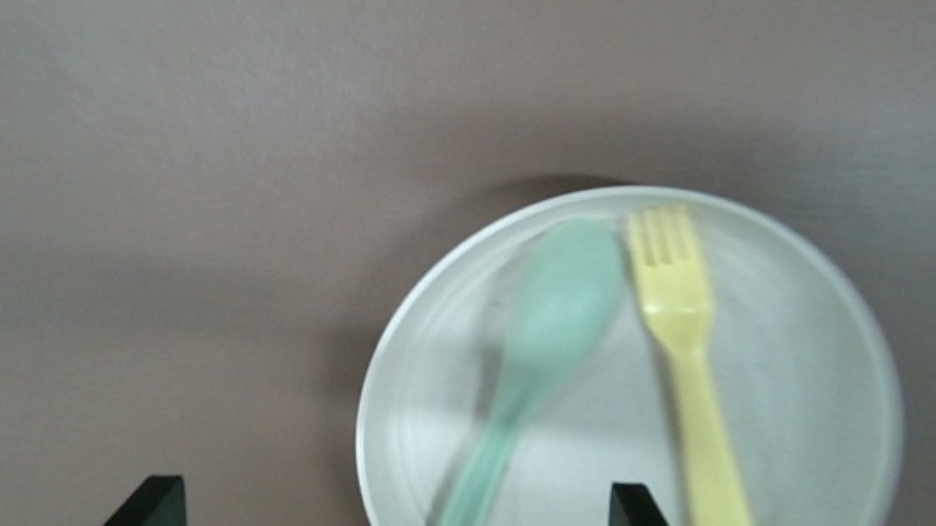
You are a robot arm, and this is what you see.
Is it at most 5 in in a straight line from the gripper's fingertips to the plate at pixel column 805, row 382? No.
Going sideways, which direction moves the gripper away from the spoon at pixel column 571, row 280: right or left? Left.
Tell me if the fork at pixel column 666, row 247 is on the right or left side of the gripper as shown in the photo. Right.
Which way, up or down in the image, would the spoon at pixel column 571, row 280 have to slide to end up at the plate at pixel column 805, row 382? Down.
Measured from the fork at pixel column 666, row 247, is the plate at pixel column 805, row 382 up or down in the camera frame? Down.
